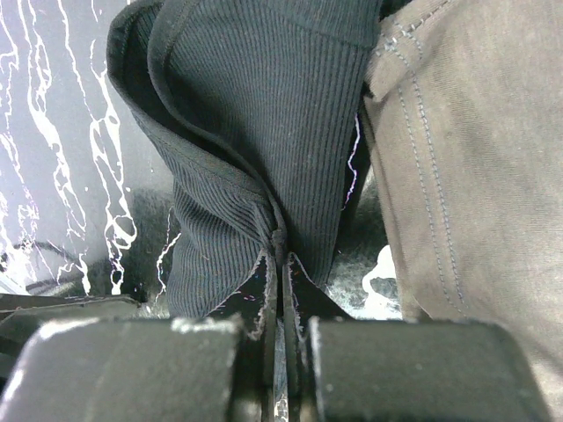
From the viewpoint of this photo, the point at (x=507, y=161) is 9.9 cm away.
From the viewpoint of this photo, the point at (x=270, y=228) is 13.4 cm away.
From the viewpoint of this photo, the point at (x=403, y=51) is 10.2 cm away.
From the viewpoint of this photo, the point at (x=233, y=200) is 14.0 cm away.
From the viewpoint of this photo, the point at (x=71, y=103) is 18.8 cm away.
From the viewpoint of this photo, the point at (x=152, y=286) is 21.3 cm away.
